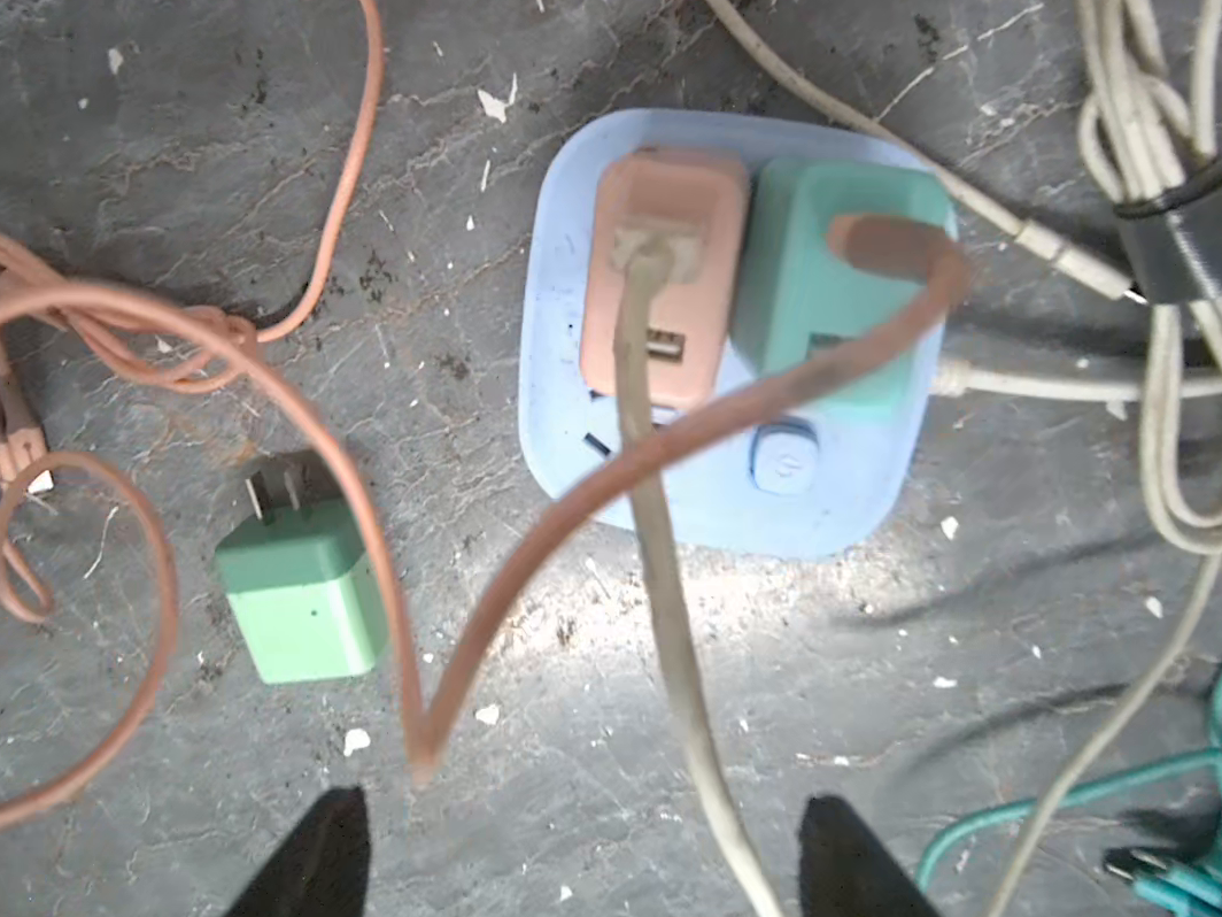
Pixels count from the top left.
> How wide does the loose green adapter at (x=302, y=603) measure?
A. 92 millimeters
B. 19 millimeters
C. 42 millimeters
C. 42 millimeters
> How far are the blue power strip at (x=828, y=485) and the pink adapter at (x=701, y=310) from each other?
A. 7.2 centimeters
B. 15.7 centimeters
A. 7.2 centimeters
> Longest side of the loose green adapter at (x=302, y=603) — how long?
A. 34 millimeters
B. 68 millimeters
B. 68 millimeters
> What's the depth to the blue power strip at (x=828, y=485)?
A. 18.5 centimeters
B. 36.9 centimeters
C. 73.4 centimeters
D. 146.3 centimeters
A. 18.5 centimeters
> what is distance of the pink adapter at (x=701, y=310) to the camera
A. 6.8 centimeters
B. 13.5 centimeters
B. 13.5 centimeters
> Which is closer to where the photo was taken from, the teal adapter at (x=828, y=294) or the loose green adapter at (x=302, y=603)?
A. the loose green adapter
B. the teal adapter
B. the teal adapter
